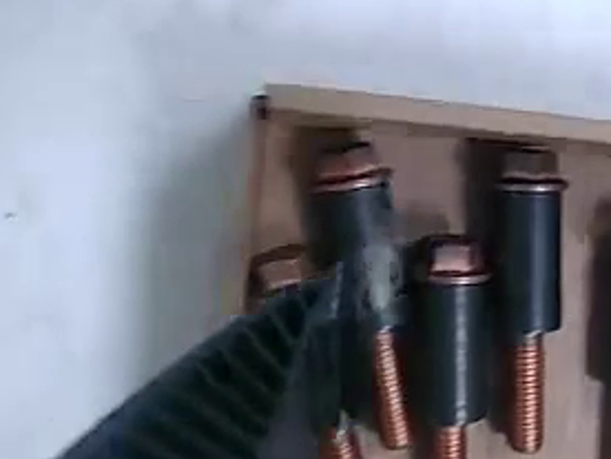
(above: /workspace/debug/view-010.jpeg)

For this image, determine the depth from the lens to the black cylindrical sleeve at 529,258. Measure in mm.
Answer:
233mm.
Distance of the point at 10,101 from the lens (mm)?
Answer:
237mm.
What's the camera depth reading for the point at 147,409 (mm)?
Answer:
108mm.
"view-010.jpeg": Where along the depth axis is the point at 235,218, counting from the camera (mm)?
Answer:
242mm.
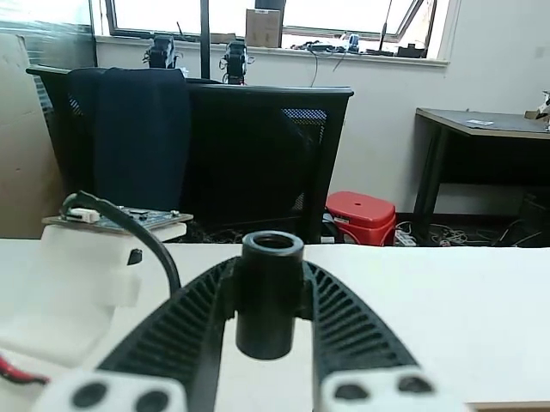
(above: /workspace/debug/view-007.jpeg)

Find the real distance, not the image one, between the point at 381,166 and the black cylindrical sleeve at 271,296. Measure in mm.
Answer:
2613mm.
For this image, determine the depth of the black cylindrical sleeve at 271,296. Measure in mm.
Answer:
128mm.
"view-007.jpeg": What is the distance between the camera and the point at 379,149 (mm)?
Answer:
2595mm.
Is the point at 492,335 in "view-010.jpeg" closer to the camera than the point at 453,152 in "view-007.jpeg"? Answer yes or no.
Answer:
Yes.
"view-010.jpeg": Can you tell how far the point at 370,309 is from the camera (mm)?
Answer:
233mm.
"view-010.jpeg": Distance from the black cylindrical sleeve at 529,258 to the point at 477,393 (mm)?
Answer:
35mm.
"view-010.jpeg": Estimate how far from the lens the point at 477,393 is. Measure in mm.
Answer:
239mm.
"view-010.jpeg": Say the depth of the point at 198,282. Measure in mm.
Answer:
244mm.
